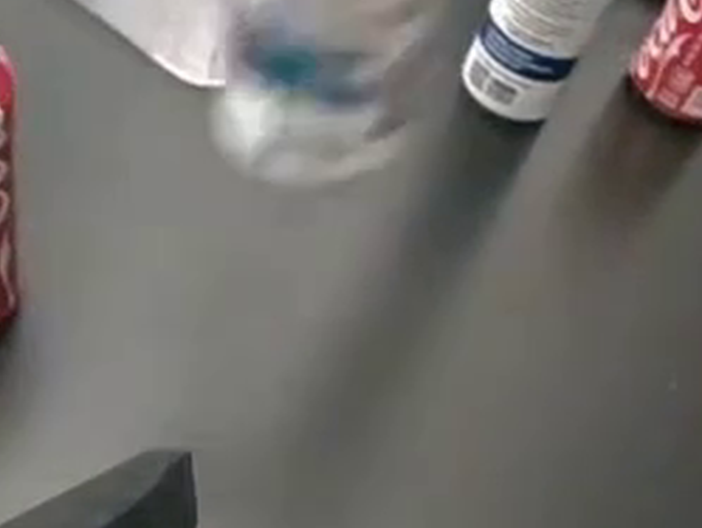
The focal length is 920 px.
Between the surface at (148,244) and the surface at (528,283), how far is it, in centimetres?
18.0

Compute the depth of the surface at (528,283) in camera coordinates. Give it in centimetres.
44.4

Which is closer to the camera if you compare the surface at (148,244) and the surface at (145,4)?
surface at (148,244)

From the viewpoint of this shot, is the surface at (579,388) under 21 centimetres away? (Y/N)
N

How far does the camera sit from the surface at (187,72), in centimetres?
47.5

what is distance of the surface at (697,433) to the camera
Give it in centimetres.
41.0

